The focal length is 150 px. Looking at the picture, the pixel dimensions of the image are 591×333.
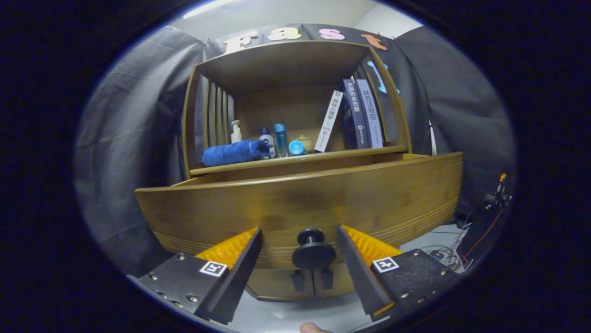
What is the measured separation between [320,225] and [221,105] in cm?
58.9

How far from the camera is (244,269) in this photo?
0.084 m

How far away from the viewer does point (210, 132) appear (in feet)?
1.336

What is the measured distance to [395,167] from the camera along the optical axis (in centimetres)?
14.4

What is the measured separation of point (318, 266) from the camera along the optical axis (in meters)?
0.121

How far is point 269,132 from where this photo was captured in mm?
637

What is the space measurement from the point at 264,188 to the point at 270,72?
0.531m

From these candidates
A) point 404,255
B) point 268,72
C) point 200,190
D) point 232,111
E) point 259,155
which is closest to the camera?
point 404,255

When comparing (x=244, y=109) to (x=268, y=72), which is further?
(x=244, y=109)

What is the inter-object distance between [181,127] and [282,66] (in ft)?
2.065

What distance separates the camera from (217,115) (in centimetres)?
45.2

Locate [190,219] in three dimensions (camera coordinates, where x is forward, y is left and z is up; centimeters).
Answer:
(14.9, 13.9, -6.9)

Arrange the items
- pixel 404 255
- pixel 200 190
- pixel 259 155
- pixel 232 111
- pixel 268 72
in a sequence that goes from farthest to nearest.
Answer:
pixel 232 111 > pixel 268 72 > pixel 259 155 > pixel 200 190 > pixel 404 255

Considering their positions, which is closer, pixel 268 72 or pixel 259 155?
pixel 259 155

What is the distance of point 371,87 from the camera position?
0.364 m

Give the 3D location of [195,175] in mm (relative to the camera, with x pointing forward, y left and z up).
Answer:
(312, 253, -7)

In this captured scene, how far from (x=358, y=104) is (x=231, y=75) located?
45.3cm

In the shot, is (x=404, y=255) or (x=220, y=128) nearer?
(x=404, y=255)

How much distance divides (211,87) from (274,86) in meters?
0.279

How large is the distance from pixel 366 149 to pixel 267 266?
308 mm

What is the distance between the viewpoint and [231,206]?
5.76 inches

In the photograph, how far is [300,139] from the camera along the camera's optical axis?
528 millimetres

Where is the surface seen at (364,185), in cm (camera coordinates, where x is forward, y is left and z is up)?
(14.6, -6.8, -1.6)
